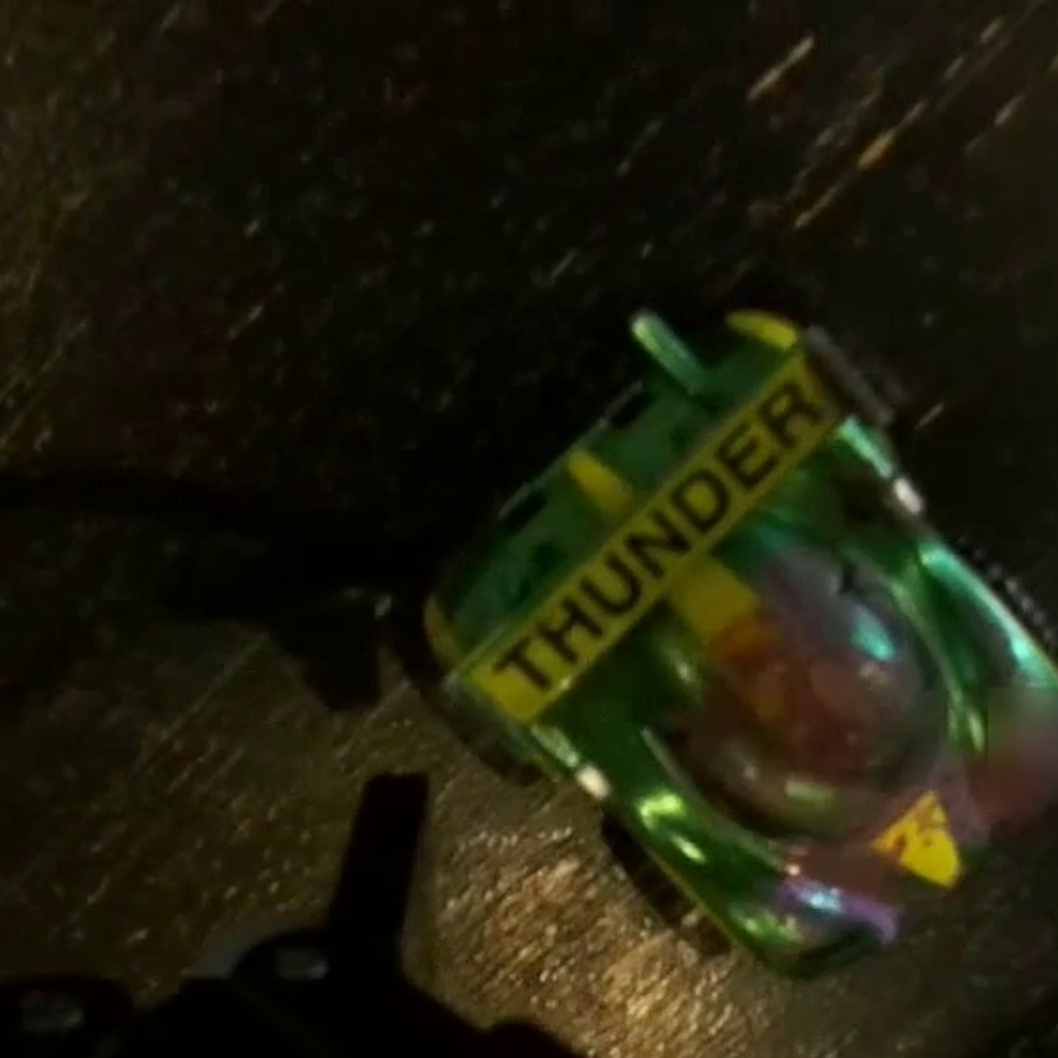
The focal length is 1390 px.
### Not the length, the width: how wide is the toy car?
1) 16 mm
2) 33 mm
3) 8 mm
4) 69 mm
4

